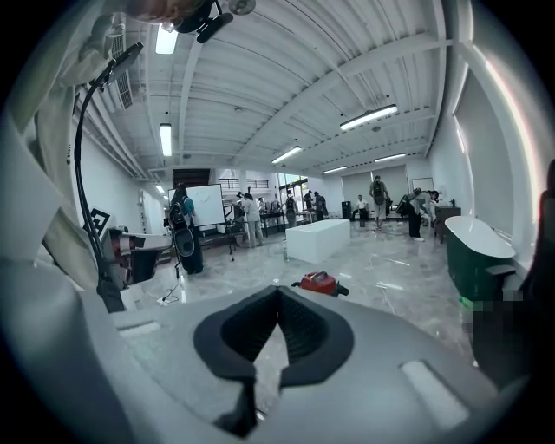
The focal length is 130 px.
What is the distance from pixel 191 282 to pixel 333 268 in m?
2.270

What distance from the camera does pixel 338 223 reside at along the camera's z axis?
2647mm

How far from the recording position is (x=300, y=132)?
2.970 metres

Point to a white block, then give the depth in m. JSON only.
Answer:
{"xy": [323, 238], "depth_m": 2.180}

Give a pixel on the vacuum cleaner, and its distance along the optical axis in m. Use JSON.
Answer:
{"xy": [319, 283], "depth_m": 0.868}

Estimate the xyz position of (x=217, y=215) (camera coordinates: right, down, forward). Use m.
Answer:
(-1.386, -0.119, 2.748)

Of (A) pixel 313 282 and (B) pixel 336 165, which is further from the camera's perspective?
(B) pixel 336 165

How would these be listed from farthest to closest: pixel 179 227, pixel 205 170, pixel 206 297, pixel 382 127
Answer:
1. pixel 205 170
2. pixel 382 127
3. pixel 179 227
4. pixel 206 297

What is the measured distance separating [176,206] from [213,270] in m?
1.314

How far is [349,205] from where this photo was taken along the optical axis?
17.536 ft

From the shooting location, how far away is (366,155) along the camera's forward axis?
4.315 m

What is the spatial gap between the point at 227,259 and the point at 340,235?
2512mm

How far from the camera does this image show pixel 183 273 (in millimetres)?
2081

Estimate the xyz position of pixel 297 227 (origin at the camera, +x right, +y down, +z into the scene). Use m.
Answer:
(0.357, 0.139, 2.642)

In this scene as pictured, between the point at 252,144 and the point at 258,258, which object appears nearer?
the point at 258,258

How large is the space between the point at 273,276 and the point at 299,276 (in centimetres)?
38.9

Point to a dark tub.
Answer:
[473, 252]

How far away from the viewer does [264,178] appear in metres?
5.790

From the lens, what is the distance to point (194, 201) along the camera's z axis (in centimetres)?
252.8

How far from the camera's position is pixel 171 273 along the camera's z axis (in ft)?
6.766
